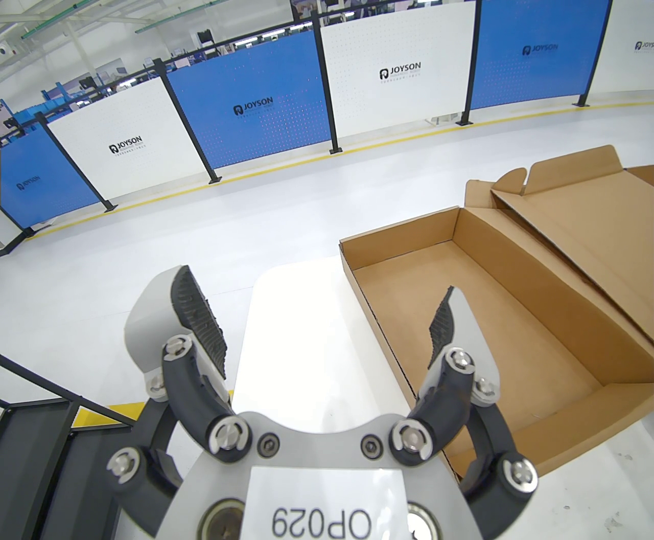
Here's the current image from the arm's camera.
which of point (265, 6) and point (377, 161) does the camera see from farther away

Point (265, 6) is the more distant one.

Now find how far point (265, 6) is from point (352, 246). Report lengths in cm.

385 cm

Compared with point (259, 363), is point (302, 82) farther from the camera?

Yes.

